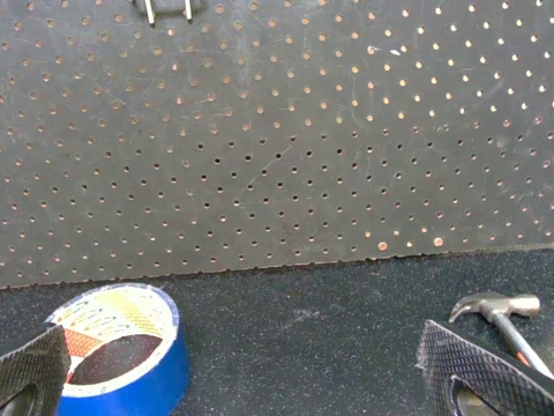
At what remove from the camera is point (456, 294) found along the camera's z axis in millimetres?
322

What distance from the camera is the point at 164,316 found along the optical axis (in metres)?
0.241

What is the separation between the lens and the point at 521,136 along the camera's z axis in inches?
13.08

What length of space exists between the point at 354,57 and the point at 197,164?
0.494ft

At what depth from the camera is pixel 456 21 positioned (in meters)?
0.297

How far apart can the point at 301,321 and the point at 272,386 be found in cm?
6.1

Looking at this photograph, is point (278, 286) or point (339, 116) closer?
point (339, 116)

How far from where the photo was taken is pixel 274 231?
0.341 m

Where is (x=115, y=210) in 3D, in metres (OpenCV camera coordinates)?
(-0.142, 0.003, 0.322)

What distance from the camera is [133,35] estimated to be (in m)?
0.279

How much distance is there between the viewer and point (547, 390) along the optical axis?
2.64 inches

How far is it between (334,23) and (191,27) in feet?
0.354

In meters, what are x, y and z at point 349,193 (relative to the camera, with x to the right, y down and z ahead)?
(0.062, -0.012, 0.335)

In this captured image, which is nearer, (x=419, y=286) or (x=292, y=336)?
(x=292, y=336)

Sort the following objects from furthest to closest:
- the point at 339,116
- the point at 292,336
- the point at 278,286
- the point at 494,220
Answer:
1. the point at 494,220
2. the point at 278,286
3. the point at 339,116
4. the point at 292,336

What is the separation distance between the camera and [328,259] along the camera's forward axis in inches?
13.92

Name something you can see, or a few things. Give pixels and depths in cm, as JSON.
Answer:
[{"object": "blue tape roll", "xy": [119, 347], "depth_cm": 27.7}, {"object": "small hammer", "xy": [500, 314], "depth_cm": 28.7}]

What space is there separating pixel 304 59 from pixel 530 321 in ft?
0.856
